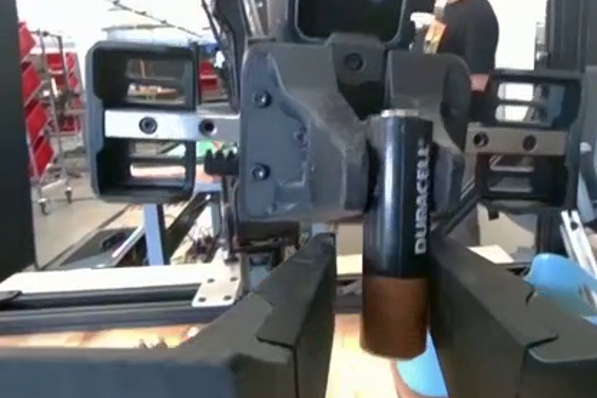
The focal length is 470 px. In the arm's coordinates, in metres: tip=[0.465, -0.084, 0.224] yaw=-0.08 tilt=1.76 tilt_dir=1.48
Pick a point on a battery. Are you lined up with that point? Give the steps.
Battery: pixel (394, 221)
Spot straight below the gripper: (385, 255)
Offset right in the picture ≈ 0.000 m
Offset up in the picture ≈ -0.013 m (measured parallel to the ground, though from here the point appears above the landing spot)
Picture right, in the arm's axes = (cos(yaw), sin(yaw)) = (cos(-0.08), sin(-0.08)) = (0.997, -0.080)
Picture up, in the arm's axes = (-sin(yaw), cos(yaw)) = (0.080, 0.997)
Move = offset right × picture right + offset up × picture up = 0.000 × (0.997, -0.080) + (-0.013) × (0.080, 0.997) = (-0.001, -0.013) m
Target = tip + move = (0.465, -0.084) + (-0.001, -0.013) = (0.464, -0.097) m
Distance to move = √((-0.001)² + (-0.013)²) = 0.013 m
Lined up (within 0.02 m)? 0.013 < 0.02, so yes
